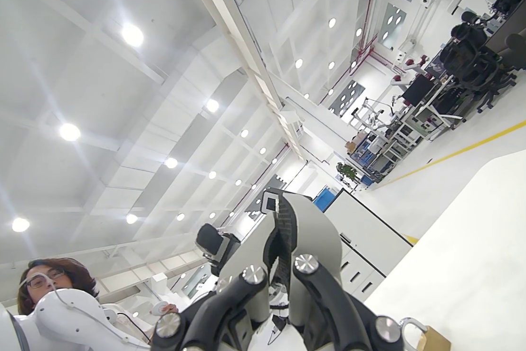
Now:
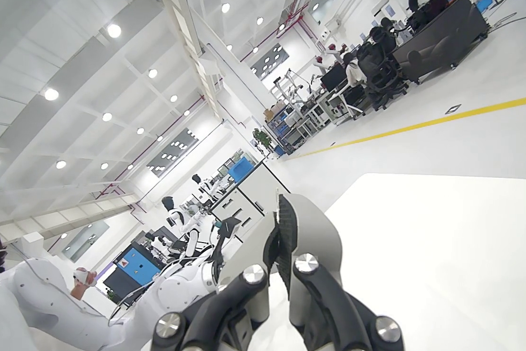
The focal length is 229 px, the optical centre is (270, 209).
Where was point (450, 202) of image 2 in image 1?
out of view
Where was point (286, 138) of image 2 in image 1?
[372, 166]
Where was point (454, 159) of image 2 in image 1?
out of view
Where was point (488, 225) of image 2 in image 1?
out of view
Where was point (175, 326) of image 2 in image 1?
on the gripper
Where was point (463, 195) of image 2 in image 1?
out of view
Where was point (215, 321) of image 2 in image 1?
on the gripper
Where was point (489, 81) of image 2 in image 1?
out of view
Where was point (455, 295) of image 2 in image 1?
out of view
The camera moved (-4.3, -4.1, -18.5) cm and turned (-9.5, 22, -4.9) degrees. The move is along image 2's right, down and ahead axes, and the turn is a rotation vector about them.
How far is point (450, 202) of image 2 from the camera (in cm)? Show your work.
In image 1: out of view, so can't triangulate
Depth ≈ 41.0 cm
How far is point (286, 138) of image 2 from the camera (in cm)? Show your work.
In image 1: (372, 166)
Lens distortion: small
Without the rotation = (372, 166) rotated by (9.5, -22, 4.9) degrees = (285, 136)
Disparity in y = 136 - 138 = -2 px, too small to triangulate
Depth ≈ 606.0 cm
